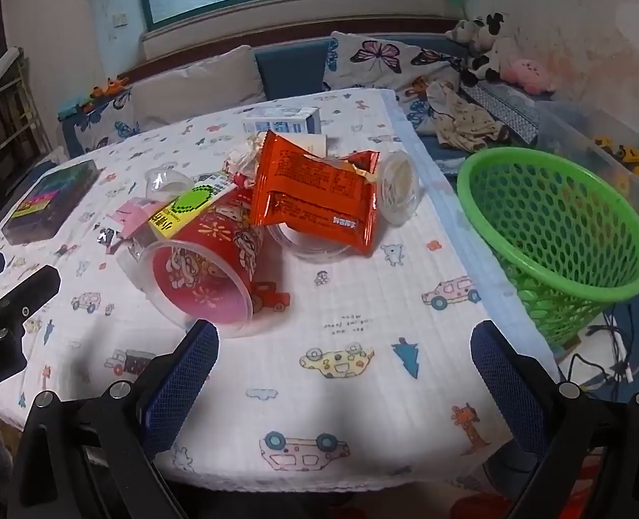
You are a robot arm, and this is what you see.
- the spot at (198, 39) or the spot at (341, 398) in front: The spot at (341, 398).
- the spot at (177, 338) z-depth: 0.240 m.
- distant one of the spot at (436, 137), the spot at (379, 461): The spot at (436, 137).
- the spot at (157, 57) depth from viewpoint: 1.547 m.
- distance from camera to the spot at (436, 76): 1.086 m.
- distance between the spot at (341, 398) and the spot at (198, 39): 2.196 m.
